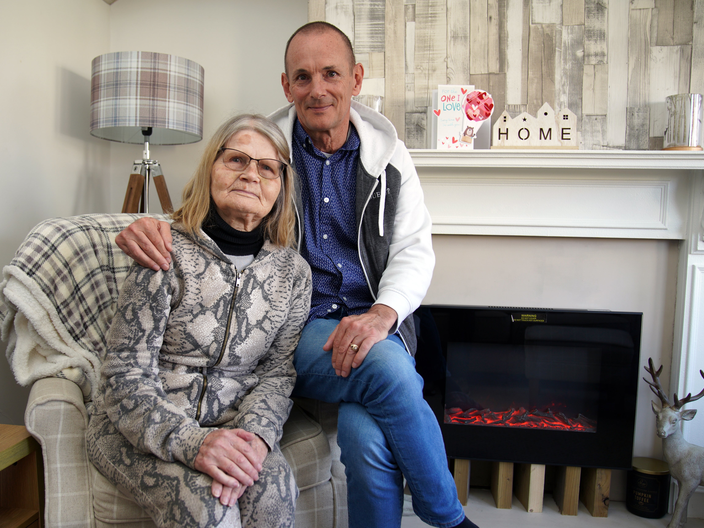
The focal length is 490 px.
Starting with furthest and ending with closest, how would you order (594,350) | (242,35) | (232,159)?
1. (242,35)
2. (594,350)
3. (232,159)

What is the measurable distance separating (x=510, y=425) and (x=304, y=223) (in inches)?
43.8

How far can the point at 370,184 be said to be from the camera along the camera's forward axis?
4.75ft

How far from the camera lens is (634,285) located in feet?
6.25

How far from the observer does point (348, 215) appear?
1455mm

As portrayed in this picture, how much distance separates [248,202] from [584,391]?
4.75 ft

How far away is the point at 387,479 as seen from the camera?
3.48 feet

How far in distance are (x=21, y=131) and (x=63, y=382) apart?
1188mm

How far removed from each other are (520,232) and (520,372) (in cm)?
53

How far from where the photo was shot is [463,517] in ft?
3.55

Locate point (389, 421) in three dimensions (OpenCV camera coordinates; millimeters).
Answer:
(80, 340, 1060)

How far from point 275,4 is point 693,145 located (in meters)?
1.84

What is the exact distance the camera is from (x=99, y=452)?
0.99 m

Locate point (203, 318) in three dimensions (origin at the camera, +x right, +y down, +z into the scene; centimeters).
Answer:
(-33, 12, 109)

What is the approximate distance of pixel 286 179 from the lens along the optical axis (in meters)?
1.27

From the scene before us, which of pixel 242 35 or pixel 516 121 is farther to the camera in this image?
pixel 242 35

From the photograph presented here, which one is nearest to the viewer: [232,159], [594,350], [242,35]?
[232,159]

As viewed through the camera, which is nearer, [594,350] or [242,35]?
[594,350]

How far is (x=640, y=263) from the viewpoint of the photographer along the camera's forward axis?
190cm

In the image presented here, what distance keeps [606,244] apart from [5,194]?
7.43ft

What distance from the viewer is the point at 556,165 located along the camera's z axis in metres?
1.77

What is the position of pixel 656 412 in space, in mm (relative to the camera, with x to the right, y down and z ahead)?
(1076, 524, 1734)
